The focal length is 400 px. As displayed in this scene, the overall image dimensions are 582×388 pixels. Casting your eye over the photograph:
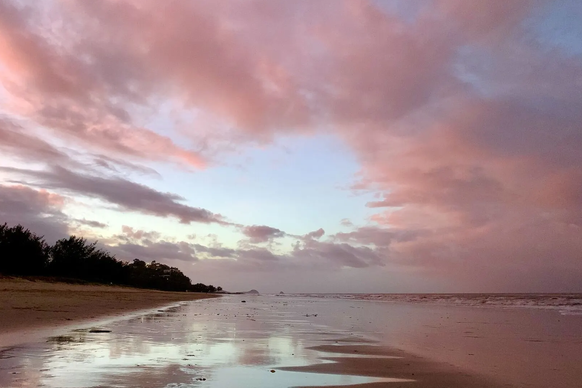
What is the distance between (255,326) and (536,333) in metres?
9.79

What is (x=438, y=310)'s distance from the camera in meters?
29.9

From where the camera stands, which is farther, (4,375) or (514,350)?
(514,350)

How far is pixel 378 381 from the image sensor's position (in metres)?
6.70

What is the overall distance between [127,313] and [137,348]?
11957 mm

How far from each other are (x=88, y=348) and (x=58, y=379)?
117 inches

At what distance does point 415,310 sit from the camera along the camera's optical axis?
30.2 metres

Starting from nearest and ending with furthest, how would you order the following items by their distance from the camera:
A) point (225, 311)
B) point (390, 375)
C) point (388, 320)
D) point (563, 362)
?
point (390, 375) → point (563, 362) → point (388, 320) → point (225, 311)

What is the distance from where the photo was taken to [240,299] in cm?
6137

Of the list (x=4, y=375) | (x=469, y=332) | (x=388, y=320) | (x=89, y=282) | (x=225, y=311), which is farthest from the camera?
(x=89, y=282)

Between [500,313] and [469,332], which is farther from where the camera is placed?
[500,313]

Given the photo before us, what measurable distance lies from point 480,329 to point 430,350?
6428mm

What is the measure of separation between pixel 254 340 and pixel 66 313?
388 inches

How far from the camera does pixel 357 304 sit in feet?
135

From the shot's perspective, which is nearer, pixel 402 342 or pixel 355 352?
pixel 355 352

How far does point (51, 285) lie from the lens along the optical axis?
39450 mm

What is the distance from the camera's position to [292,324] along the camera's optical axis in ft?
55.5

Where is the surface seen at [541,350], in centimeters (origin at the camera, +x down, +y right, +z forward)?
(392, 624, 1043)

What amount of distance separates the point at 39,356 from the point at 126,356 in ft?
4.96

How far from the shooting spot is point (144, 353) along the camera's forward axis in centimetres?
814

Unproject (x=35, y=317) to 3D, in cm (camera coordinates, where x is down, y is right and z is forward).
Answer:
(430, -885, 1357)

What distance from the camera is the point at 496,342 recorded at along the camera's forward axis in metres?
11.9

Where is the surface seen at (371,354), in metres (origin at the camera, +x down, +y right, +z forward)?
(3.75, 1.86, 9.50)
